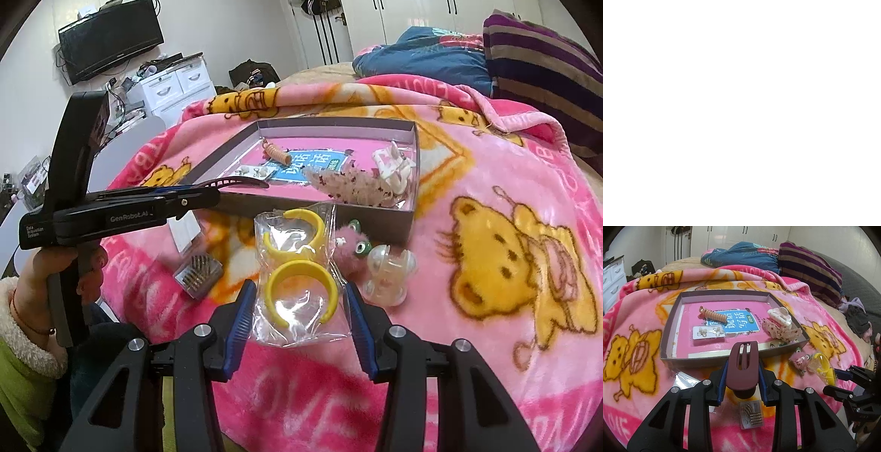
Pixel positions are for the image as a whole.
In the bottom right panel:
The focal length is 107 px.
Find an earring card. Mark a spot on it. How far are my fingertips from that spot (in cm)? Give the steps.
Where the fingertips would meet: at (741, 364), depth ≈ 13.1 cm
Earring card: at (709, 332), depth ≈ 20.8 cm
Ahead = object depth - fingertip depth = 20.8 - 13.1 = 7.7 cm
Right of the fingertips ≈ -6.6 cm
Down from the fingertips ≈ -4.3 cm
Straight-line distance = √(ahead² + right² + down²) = √(7.7² + (-6.6)² + (-4.3)²) = 11.0 cm
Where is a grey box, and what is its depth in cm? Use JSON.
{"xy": [714, 360], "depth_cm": 15.1}
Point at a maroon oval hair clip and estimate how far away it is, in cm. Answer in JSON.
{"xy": [743, 363], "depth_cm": 11.5}
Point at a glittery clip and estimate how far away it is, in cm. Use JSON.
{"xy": [779, 319], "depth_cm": 26.5}
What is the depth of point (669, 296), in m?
0.30
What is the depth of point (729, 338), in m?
0.22
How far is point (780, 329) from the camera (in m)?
0.24
